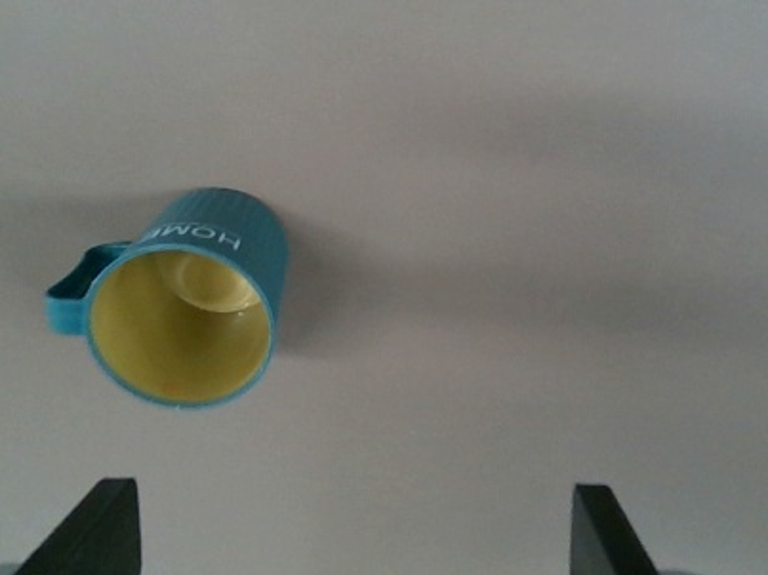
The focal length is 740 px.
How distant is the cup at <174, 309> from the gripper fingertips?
10.6 inches.
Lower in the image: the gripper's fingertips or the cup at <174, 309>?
The gripper's fingertips.
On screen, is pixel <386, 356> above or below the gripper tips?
Above.
